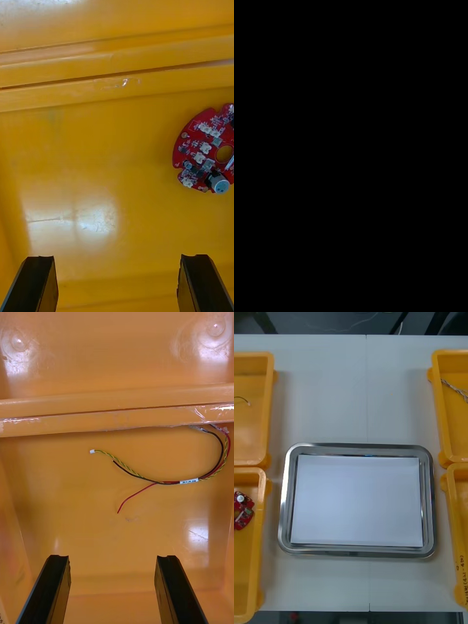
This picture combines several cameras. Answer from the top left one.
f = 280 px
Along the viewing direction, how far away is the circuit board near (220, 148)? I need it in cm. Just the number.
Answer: 26.3
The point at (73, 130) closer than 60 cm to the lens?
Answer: yes
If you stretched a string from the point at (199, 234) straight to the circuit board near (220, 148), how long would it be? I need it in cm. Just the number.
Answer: 11.0
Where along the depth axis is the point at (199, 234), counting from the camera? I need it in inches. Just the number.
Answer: 12.5
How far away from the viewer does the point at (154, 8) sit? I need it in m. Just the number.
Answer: 0.218
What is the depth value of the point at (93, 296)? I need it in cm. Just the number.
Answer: 35.2
